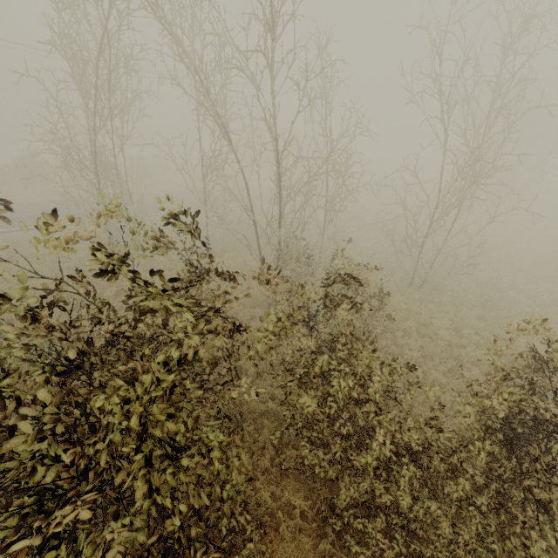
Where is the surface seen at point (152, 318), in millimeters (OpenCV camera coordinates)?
(-1667, 521, 3666)

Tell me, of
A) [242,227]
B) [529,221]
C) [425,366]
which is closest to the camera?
[425,366]

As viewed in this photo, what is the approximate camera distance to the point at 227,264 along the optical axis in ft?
49.2

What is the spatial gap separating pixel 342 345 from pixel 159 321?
3213 millimetres

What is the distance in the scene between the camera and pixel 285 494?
6.29 meters

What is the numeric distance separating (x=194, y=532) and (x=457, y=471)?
4.15 m

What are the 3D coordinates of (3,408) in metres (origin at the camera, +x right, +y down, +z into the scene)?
(-2.14, 1.01, 2.17)

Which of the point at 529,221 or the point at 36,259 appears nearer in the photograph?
the point at 36,259

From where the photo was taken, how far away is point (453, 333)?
37.5ft

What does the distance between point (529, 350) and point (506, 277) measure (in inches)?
561

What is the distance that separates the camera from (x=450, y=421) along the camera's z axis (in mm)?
8125

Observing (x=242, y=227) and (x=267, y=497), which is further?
(x=242, y=227)

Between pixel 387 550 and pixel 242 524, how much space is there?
282cm

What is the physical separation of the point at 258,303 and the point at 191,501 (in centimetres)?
950

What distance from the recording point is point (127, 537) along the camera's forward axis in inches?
85.8

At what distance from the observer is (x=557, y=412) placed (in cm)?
391

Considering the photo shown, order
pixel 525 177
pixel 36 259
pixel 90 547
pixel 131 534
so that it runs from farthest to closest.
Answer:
pixel 525 177, pixel 36 259, pixel 131 534, pixel 90 547

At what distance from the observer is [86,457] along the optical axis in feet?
7.27

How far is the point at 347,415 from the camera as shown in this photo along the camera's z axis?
466cm

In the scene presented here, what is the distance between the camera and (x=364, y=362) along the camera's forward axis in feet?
14.5

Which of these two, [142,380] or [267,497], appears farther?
[267,497]

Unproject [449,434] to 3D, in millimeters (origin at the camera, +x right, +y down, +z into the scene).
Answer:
(2608, 2382, 4270)
